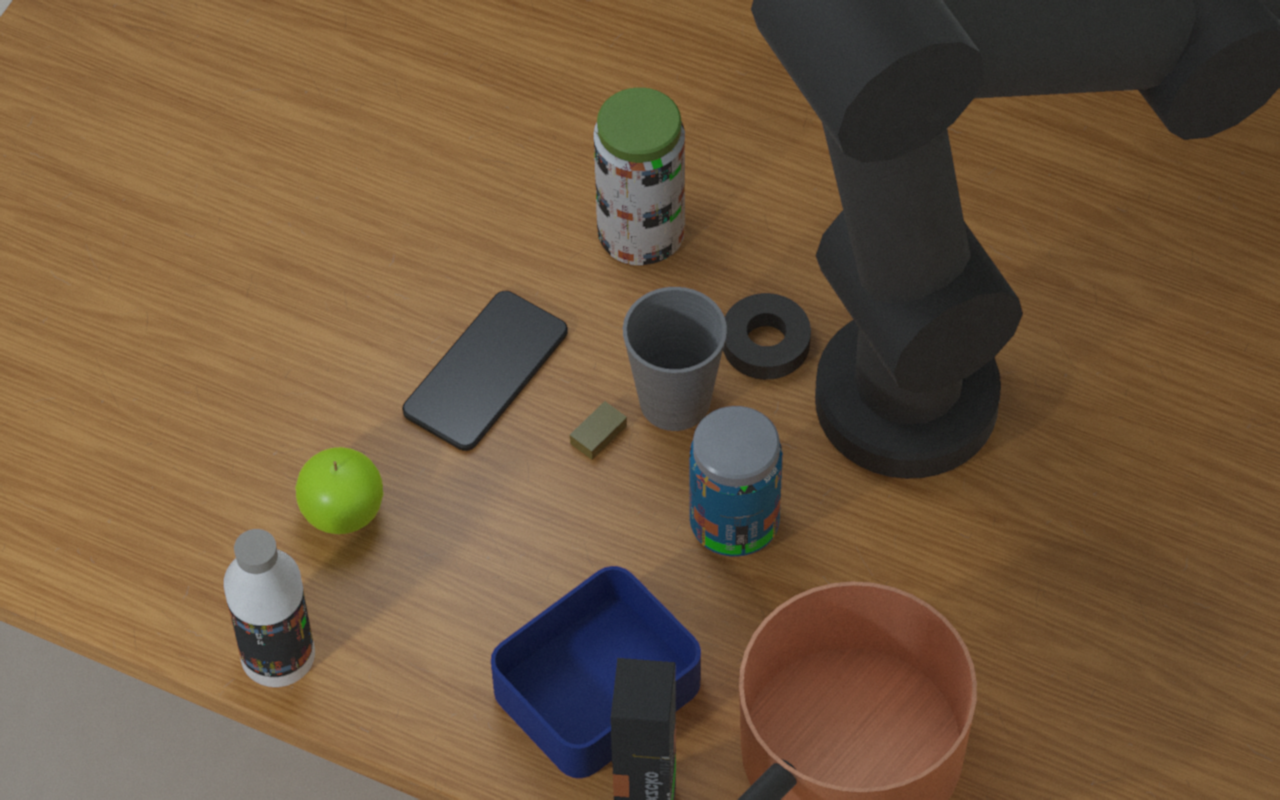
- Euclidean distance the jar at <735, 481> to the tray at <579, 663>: 18 cm
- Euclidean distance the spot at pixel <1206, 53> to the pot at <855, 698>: 54 cm
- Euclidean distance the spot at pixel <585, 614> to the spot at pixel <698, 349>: 24 cm
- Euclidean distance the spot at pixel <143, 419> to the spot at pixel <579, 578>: 37 cm
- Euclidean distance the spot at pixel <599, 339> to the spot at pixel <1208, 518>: 50 cm
